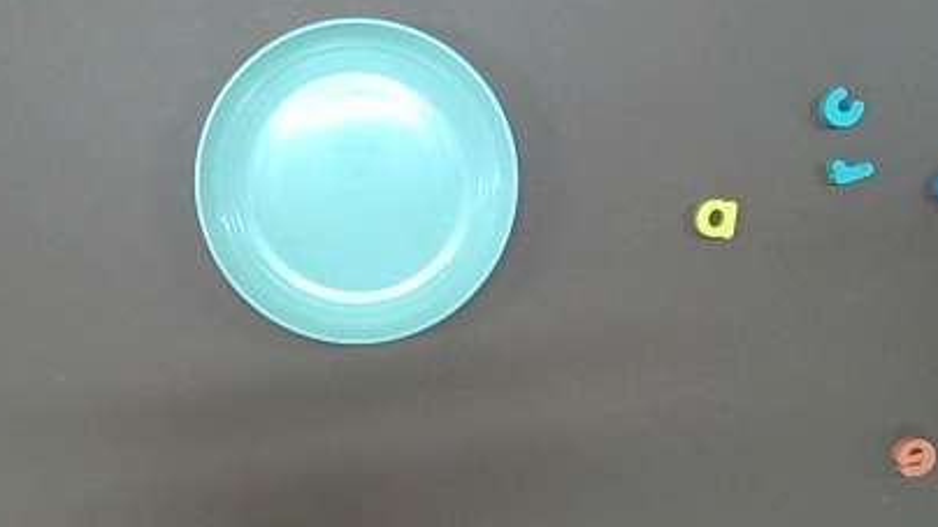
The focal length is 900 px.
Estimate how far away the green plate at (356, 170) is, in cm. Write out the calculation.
Real size ≈ 19.8 cm
Opposite edges: (356, 19), (356, 342)
Apparent size = 342 − 19 = 323 px
Depth = focal length × real size ÷ apparent size = 900 × 19.8 ÷ 323 = 55.2 cm
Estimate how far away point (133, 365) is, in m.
0.589
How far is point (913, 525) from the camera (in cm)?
60.9
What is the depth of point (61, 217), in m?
0.575
